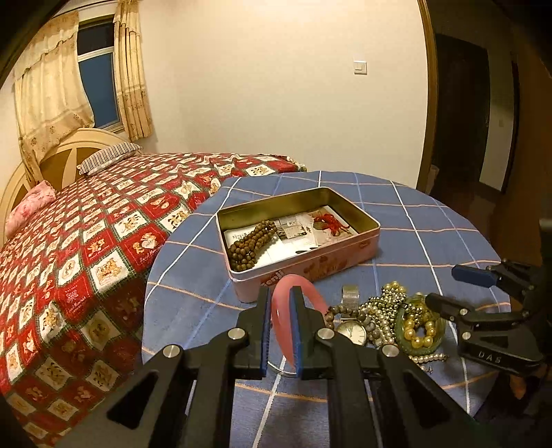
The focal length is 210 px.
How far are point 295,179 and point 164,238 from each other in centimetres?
32.5

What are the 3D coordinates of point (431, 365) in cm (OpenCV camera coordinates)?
(14.5, 12.2, 13.5)

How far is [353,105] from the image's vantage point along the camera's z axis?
3.742ft

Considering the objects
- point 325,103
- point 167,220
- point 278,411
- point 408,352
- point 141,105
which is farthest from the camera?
point 141,105

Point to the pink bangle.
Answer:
(284, 310)

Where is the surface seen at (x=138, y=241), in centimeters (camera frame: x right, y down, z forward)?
(-27.7, 0.8, 35.5)

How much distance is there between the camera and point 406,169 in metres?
1.182

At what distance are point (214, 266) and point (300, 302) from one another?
0.207 metres

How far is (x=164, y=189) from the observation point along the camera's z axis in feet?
1.736

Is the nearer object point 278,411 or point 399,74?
point 278,411

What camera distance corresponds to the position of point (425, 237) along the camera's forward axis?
0.298 m

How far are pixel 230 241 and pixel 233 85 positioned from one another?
72.27 inches

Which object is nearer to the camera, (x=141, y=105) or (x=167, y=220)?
(x=167, y=220)

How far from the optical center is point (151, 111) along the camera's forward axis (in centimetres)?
173.6

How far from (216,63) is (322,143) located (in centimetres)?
132.1

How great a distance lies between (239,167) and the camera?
24.31 inches

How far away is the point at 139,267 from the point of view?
328 millimetres

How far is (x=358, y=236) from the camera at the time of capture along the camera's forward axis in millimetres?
243
